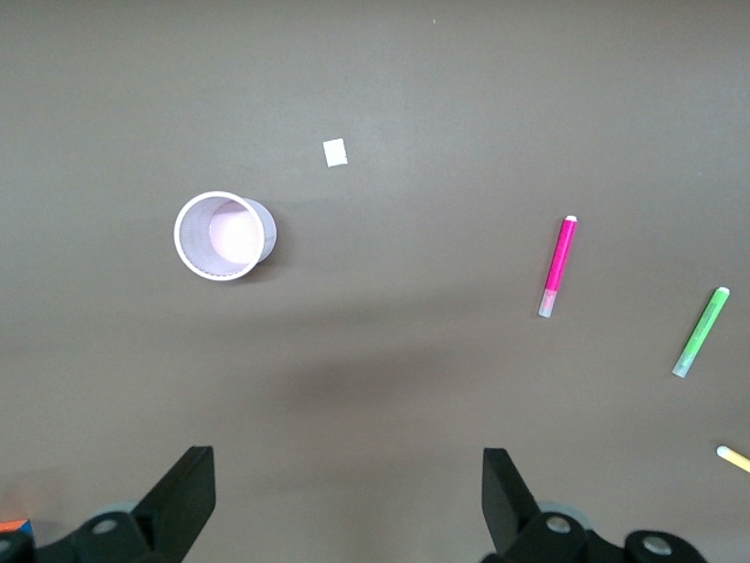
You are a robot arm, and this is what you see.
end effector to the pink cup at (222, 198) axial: 322 millimeters
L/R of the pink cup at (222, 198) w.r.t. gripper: left
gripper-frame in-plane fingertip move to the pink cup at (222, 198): left by 154 millimeters; up by 126 millimeters
